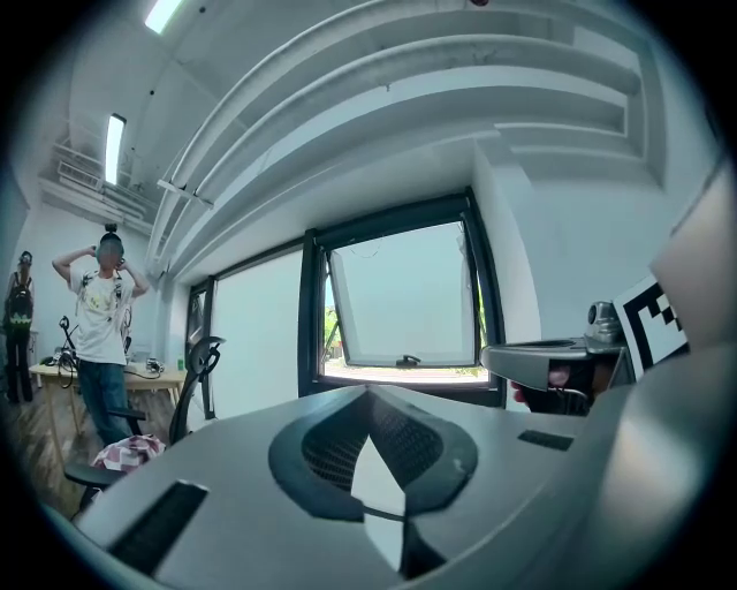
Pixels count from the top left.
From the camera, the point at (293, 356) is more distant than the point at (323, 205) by 25.5 centimetres.
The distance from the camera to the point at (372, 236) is 87.2 centimetres.
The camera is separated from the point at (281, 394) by 107.8 centimetres.
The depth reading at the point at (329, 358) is 106.4 centimetres.
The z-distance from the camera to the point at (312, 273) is 94.4 centimetres.
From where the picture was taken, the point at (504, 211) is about 41.6 centimetres away.
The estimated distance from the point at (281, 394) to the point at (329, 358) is 49.3 centimetres.
